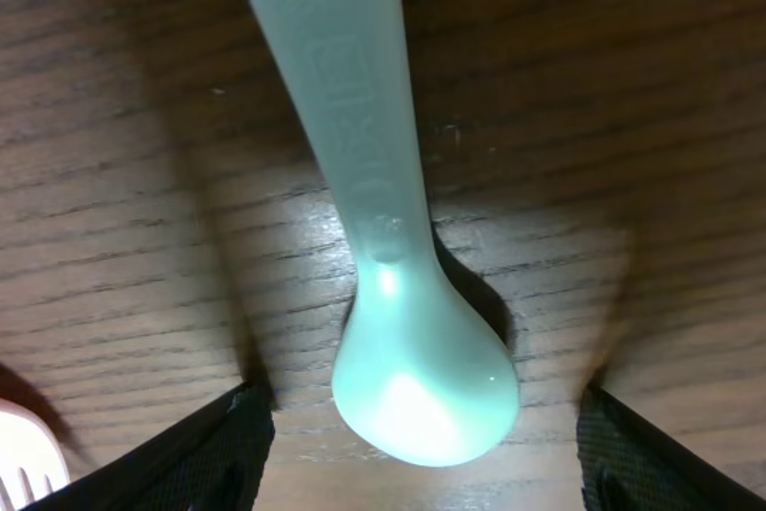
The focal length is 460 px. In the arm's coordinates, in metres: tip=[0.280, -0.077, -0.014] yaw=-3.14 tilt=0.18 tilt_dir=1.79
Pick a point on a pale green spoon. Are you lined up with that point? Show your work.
Pale green spoon: pixel (426, 383)
Where the gripper would land: (416, 422)
Error right in the picture ≈ 0.001 m
Error up in the picture ≈ 0.020 m
Picture right, in the arm's axes = (cos(yaw), sin(yaw)) = (cos(-3.14), sin(-3.14)) = (-1.000, -0.002)
Picture up, in the arm's axes = (-sin(yaw), cos(yaw)) = (0.002, -1.000)
Move = error right × picture right + error up × picture up = 0.001 × (-1.000, -0.002) + 0.020 × (0.002, -1.000) = (-0.001, -0.020) m
Goal = tip + move = (0.280, -0.077) + (-0.001, -0.020) = (0.279, -0.097) m
Length of the move = √((-0.001)² + (-0.020)²) = 0.02002 m
Lined up (within 0.02 m)? 0.02002 ≥ 0.02, so no
